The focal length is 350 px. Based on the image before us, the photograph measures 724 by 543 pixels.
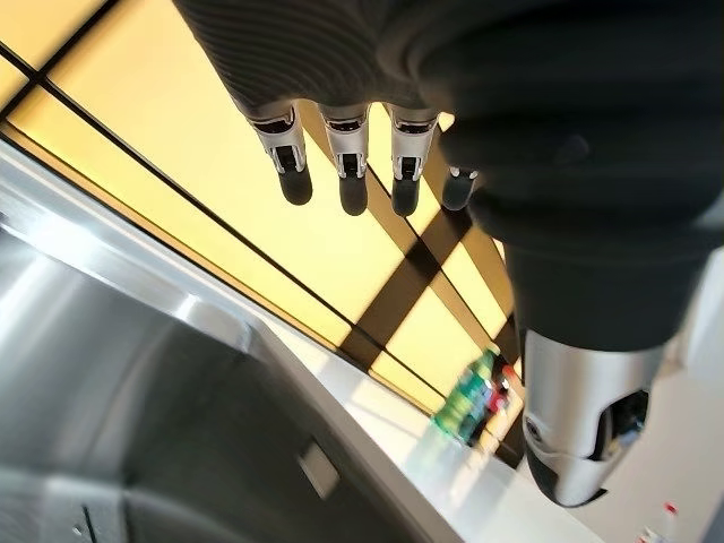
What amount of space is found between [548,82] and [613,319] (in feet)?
0.140

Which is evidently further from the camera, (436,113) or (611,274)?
(436,113)

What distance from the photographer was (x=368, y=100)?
81 millimetres

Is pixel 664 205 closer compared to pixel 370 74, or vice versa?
pixel 664 205

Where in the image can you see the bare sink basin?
(125, 385)

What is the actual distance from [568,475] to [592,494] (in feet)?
0.041

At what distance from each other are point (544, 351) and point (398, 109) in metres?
0.100

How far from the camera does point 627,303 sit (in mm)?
63

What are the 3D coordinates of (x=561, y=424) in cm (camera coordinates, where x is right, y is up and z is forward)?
(4.6, -3.2, 8.4)

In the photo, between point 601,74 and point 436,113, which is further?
point 436,113

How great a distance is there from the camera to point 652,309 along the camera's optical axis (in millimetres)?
63

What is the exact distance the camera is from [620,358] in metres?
0.069

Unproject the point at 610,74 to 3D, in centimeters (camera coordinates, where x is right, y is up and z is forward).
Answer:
(3.1, 2.8, 4.6)

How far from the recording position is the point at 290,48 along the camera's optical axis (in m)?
0.069

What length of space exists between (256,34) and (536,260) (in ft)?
0.224

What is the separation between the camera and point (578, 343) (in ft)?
0.234

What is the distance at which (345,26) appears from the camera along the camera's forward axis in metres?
0.061

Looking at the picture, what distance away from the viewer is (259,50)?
0.071m
